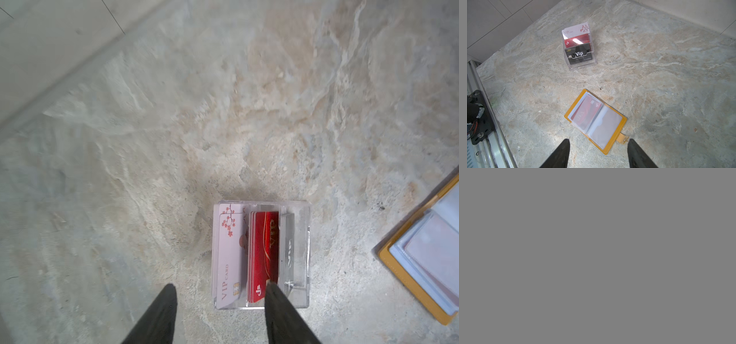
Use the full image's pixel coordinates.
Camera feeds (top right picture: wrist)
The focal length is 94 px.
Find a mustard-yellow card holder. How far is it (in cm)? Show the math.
Location: (624, 119)
Edge pixels: (572, 103), (617, 137)
Span in the image = sqrt((617 - 572)**2 + (137 - 103)**2) = 56 px
Real span ~ 16.1 cm
Distance from the camera = focal length * real span / span in the image = 94 * 16.1 / 56 = 27.0 cm
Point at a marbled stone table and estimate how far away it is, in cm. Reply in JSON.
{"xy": [656, 73], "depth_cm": 30.0}
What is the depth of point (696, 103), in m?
0.254
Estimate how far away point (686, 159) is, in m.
0.218
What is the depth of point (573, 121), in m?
0.277
